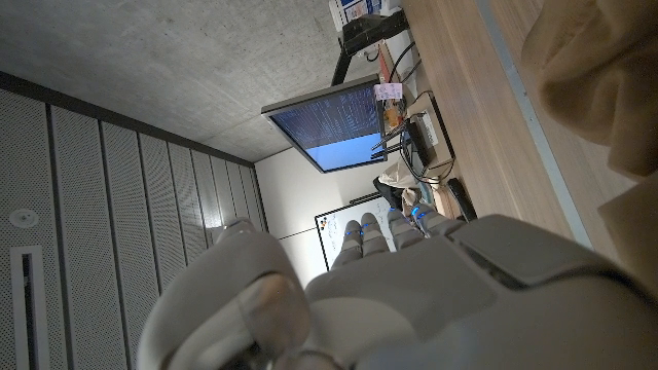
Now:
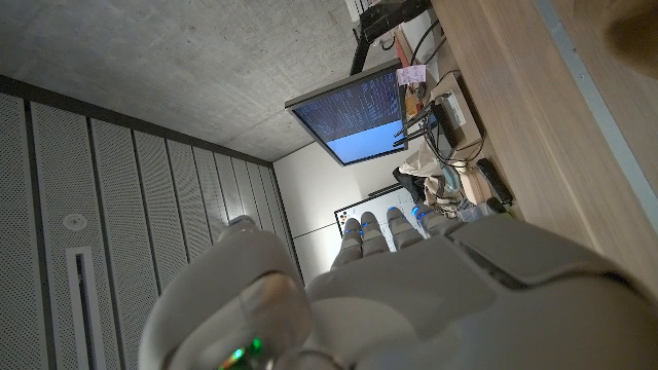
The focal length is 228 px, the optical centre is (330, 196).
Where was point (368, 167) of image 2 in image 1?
[348, 175]
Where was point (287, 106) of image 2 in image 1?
[264, 111]
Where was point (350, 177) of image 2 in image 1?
[330, 183]
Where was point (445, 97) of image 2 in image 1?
[420, 116]
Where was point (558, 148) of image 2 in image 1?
[513, 181]
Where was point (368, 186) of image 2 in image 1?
[348, 193]
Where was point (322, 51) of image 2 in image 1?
[307, 57]
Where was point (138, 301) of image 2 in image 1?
[94, 306]
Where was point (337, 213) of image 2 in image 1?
[318, 218]
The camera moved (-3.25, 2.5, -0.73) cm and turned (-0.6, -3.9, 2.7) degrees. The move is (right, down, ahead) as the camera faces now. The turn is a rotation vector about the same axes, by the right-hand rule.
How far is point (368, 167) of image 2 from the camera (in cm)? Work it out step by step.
Same point in image 1: (348, 175)
Lens distortion: small
With the camera's turn undone = (348, 175) rotated by (0.6, 3.9, -2.7) degrees = (363, 171)
Disparity in x = 363 − 368 = -5 px, too small to triangulate
Depth by eye ≈ 237.0 cm
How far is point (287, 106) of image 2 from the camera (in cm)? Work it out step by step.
Same point in image 1: (264, 111)
Lens distortion: small, but non-square pixels can throw off triangulation
Depth by eye ≈ 73.8 cm
